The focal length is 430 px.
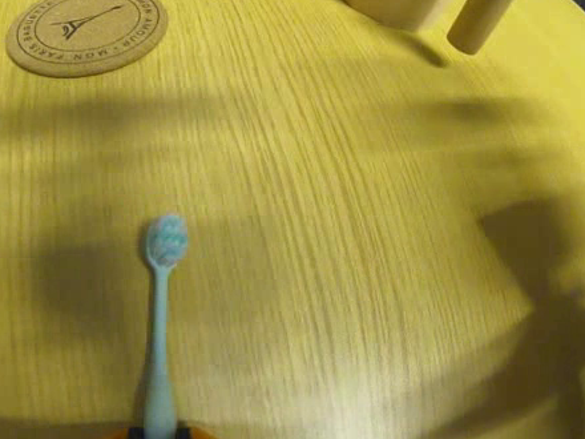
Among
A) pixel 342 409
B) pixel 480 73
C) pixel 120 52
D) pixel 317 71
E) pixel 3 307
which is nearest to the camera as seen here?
pixel 3 307

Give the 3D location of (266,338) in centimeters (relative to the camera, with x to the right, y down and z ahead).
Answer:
(-0.8, 5.0, 15.3)

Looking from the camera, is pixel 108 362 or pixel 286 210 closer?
pixel 108 362

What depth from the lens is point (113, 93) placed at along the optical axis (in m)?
0.184

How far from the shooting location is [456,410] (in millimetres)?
163

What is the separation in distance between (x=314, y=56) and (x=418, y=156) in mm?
83

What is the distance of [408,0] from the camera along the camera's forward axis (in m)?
0.224

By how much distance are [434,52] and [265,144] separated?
0.161 m

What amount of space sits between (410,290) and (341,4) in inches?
8.38

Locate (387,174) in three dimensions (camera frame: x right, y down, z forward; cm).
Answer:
(4.6, -2.4, 20.1)

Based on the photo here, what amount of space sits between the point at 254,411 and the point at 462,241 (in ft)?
0.427

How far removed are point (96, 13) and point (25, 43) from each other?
0.154 feet

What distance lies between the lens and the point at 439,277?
0.186 m

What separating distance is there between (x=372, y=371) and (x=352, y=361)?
10mm

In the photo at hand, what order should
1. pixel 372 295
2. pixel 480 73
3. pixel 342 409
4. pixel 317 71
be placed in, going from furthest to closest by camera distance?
pixel 480 73, pixel 317 71, pixel 372 295, pixel 342 409

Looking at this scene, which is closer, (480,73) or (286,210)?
(286,210)

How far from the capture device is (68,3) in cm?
20.7

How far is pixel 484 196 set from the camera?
0.706 feet

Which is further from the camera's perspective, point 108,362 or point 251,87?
point 251,87

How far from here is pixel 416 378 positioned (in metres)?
0.163

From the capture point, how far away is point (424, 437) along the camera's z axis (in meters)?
0.154

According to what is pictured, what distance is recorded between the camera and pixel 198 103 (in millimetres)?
193

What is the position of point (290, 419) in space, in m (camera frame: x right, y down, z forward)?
(0.004, 0.082, 0.142)
